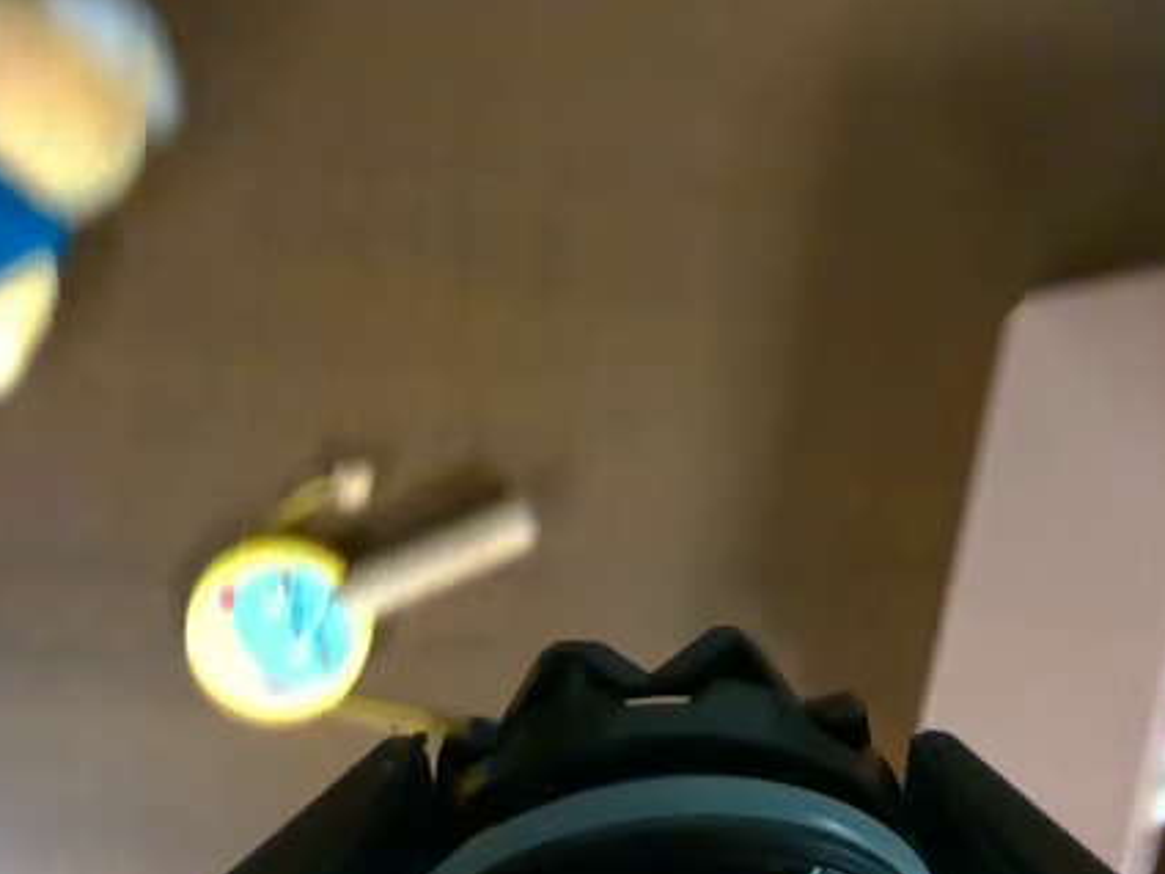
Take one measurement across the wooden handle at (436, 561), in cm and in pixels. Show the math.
Actual size ≈ 5.9 cm
Edges: (347, 603), (534, 516)
Size in pixels = √((534 − 347)² + (603 − 516)²) = 206 px
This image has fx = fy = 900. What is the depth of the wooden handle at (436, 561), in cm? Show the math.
Distance = focal length × actual size ÷ size in pixels = 900 × 5.9 ÷ 206 = 25.8 cm
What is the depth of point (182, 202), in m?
0.254
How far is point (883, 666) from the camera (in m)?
0.296
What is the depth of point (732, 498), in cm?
28.5
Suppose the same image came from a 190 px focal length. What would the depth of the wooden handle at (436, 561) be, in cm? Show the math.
Distance = focal length × actual size ÷ size in pixels = 190 × 5.9 ÷ 206 = 5.4 cm
